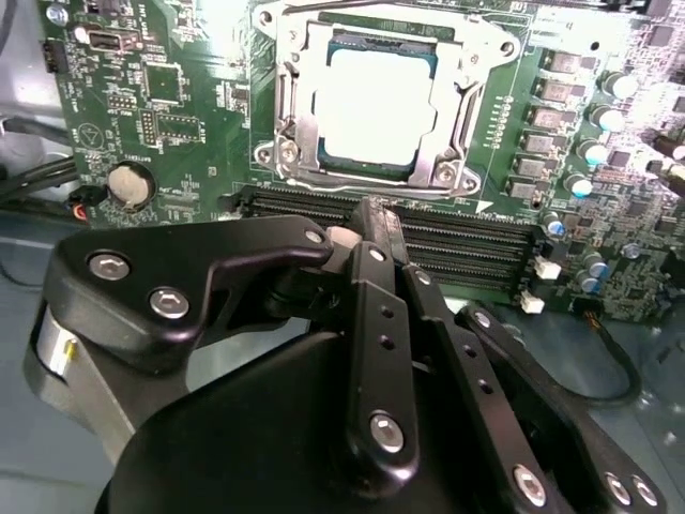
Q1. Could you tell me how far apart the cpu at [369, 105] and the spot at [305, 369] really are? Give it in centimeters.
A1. 12.5 cm

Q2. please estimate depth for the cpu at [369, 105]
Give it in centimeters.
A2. 17.2 cm

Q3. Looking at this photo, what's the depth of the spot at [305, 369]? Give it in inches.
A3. 3.1 in

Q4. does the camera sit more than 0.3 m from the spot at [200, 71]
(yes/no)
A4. no

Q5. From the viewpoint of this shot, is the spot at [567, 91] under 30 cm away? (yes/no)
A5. yes

